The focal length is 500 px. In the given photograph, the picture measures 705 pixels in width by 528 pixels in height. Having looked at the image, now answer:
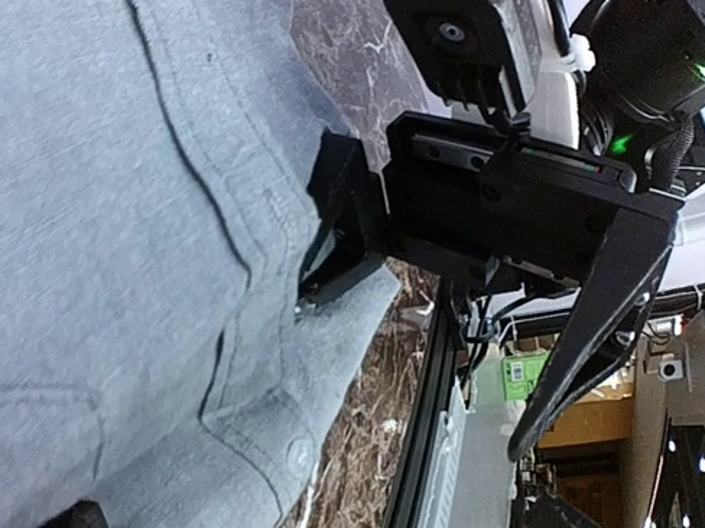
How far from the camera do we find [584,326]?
128mm

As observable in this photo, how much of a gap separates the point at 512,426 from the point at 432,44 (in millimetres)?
844

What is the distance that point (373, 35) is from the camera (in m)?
0.422

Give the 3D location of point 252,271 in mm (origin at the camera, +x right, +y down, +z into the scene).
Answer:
(-32, 3, 155)

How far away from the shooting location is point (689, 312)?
699mm

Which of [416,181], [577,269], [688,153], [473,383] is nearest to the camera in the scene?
[577,269]

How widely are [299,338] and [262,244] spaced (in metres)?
0.042

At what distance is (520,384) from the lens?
782 millimetres

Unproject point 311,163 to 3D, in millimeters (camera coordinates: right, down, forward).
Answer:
(-16, -39, 191)

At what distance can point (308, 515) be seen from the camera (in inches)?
7.40

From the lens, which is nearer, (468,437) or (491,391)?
(468,437)

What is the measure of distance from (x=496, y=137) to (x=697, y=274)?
0.717 metres

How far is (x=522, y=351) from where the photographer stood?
2.660ft

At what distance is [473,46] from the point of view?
12.4 cm

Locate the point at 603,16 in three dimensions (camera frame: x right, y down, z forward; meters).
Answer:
(0.109, -0.105, 0.176)

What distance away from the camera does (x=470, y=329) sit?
20.30 inches

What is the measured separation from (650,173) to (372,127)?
19.8 centimetres

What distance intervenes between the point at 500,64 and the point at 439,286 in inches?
13.64

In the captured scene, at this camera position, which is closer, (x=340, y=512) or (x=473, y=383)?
(x=340, y=512)

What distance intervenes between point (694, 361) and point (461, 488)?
60.7 centimetres

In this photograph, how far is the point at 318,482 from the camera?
200 millimetres

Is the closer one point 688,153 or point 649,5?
point 649,5

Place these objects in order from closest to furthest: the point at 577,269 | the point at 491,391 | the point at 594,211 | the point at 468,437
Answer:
the point at 594,211 < the point at 577,269 < the point at 468,437 < the point at 491,391
